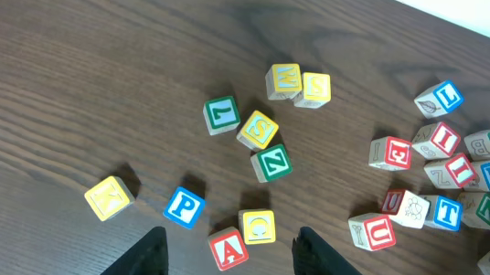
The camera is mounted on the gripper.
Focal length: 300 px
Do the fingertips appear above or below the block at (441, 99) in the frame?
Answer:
below
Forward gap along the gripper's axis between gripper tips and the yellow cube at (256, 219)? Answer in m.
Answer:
0.149 m
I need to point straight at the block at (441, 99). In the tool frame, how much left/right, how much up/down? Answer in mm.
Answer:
right: 241 mm; down: 34 mm
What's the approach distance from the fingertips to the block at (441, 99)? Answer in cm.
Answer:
25.1 cm
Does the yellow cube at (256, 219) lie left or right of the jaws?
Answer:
right
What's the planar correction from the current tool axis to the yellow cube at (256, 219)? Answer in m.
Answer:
right: 0.026 m; down: 0.121 m
